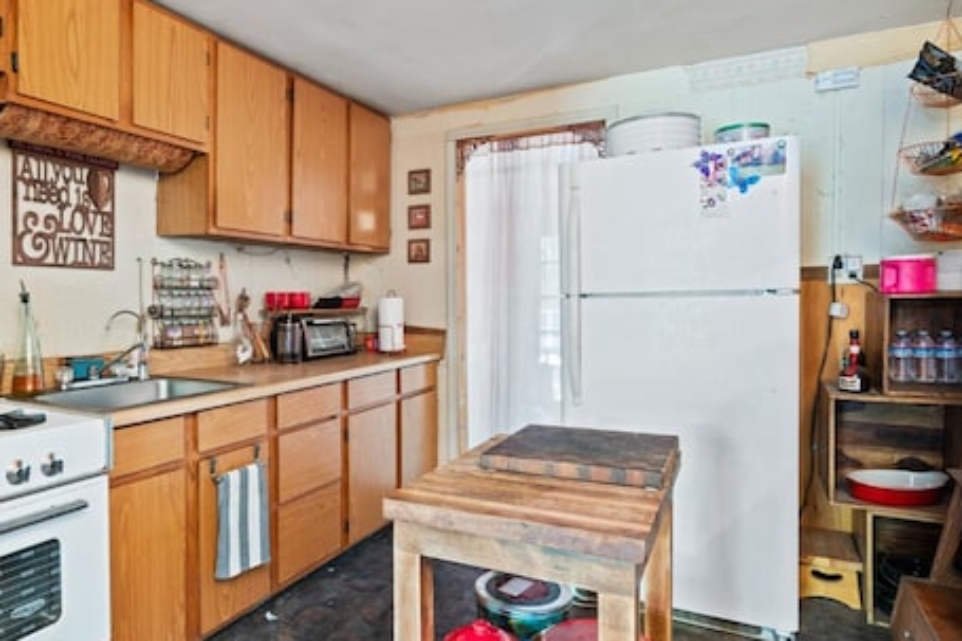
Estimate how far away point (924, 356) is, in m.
2.33
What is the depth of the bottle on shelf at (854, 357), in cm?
240.6
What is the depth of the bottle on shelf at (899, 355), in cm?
236.1
